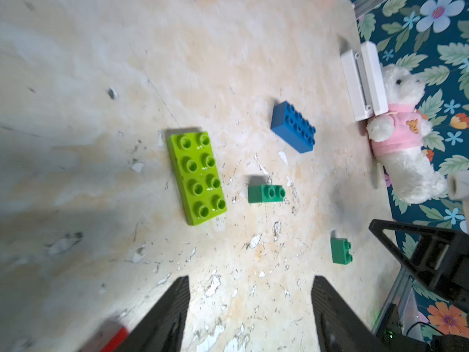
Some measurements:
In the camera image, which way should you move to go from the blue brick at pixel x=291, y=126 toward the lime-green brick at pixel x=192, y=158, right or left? Left.
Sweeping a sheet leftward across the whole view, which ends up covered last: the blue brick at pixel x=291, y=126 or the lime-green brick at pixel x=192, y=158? The lime-green brick.
